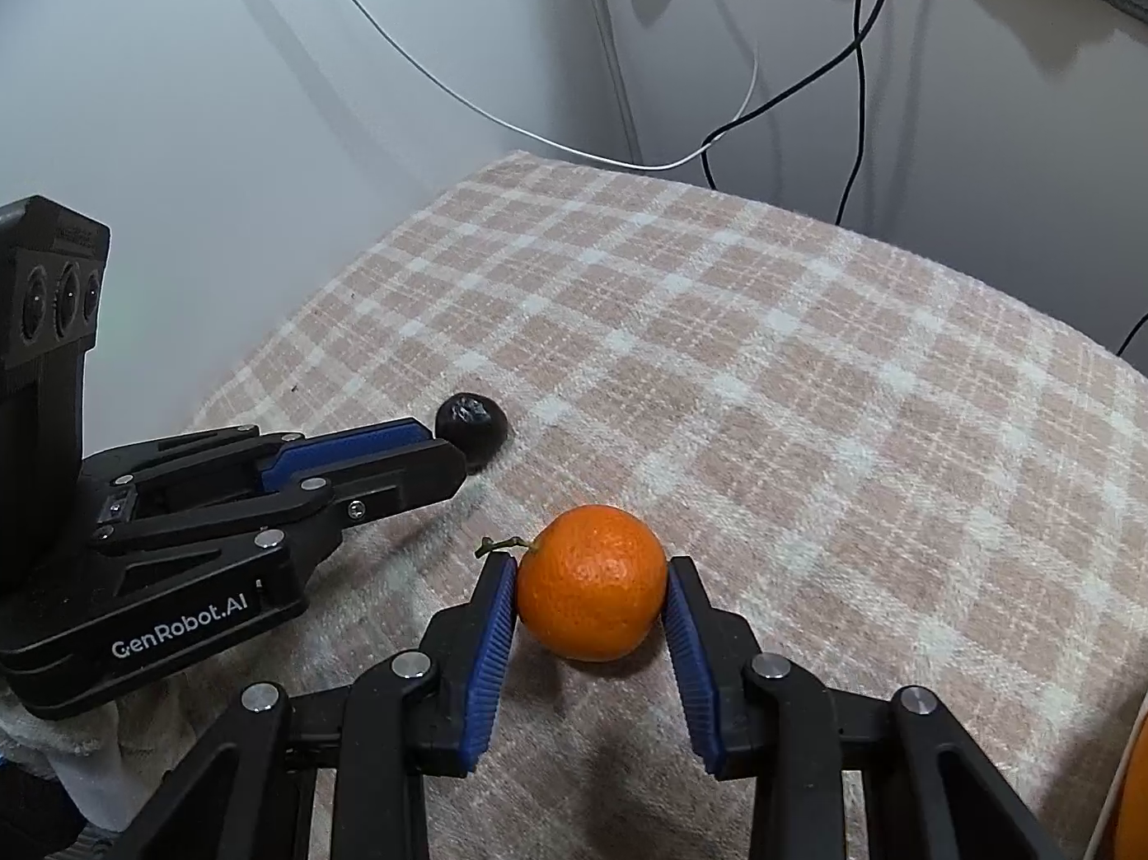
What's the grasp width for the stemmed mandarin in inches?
about 1.3 in
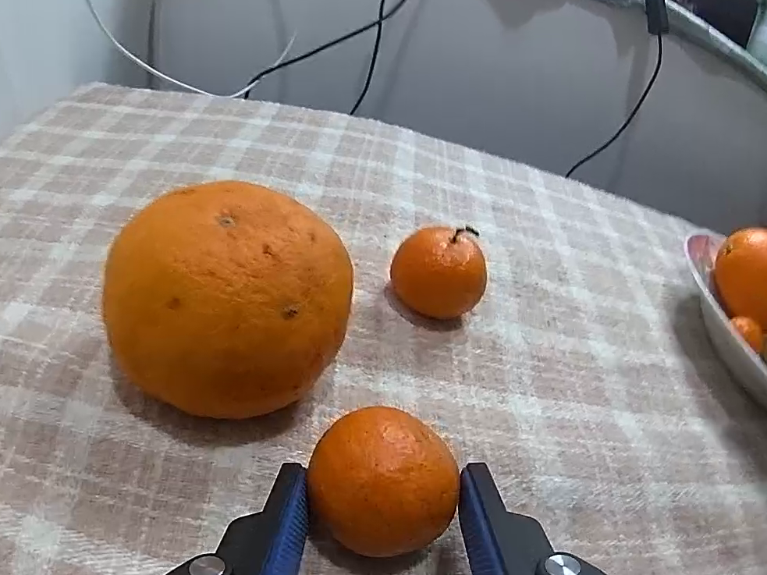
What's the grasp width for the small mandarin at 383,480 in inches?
about 1.4 in
